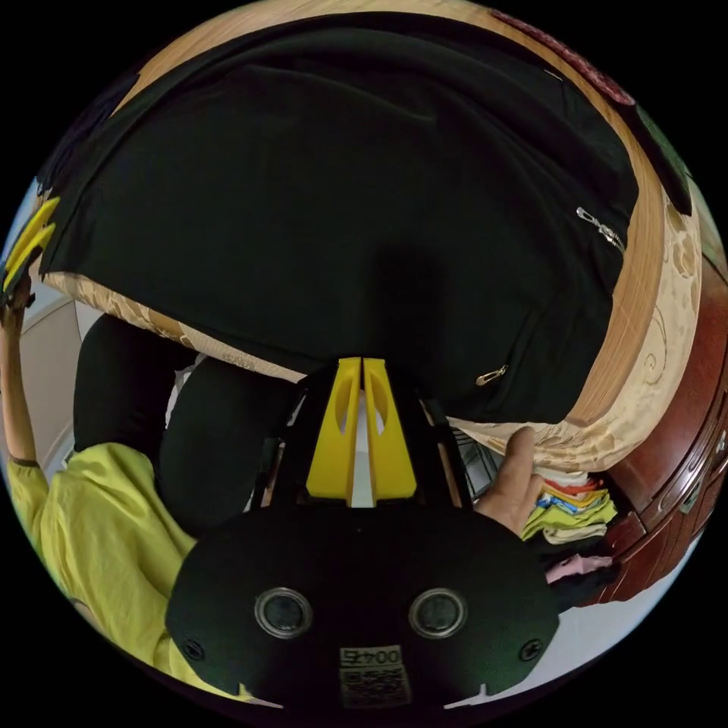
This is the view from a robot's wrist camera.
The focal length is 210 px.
Checking: how far is pixel (276, 249) from my camera right now? Answer: 3.8 inches
